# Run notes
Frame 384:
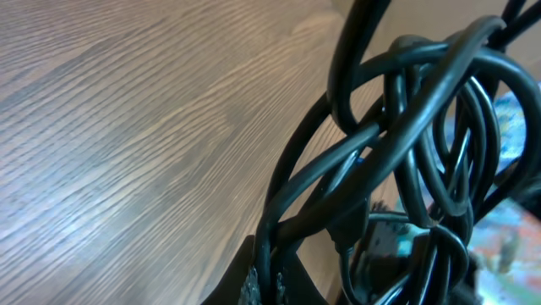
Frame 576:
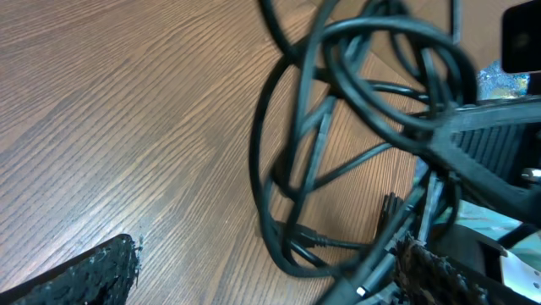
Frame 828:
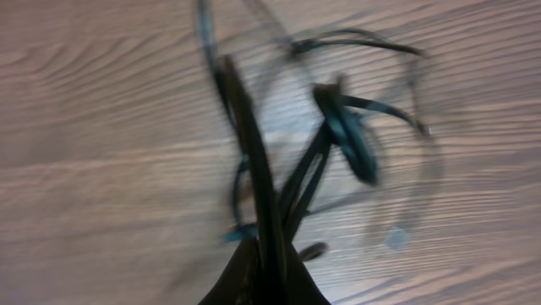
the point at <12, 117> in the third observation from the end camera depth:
26.4 centimetres
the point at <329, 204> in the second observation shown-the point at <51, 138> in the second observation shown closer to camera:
the point at <51, 138> in the second observation shown
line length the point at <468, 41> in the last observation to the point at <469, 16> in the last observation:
2.8 centimetres
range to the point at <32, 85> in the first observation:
28.2 centimetres
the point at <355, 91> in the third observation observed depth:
29.0 centimetres
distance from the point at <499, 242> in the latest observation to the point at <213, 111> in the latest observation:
32.5 centimetres
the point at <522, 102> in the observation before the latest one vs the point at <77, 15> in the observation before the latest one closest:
the point at <522, 102> in the observation before the latest one
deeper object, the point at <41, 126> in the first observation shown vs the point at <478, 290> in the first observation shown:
the point at <478, 290> in the first observation shown
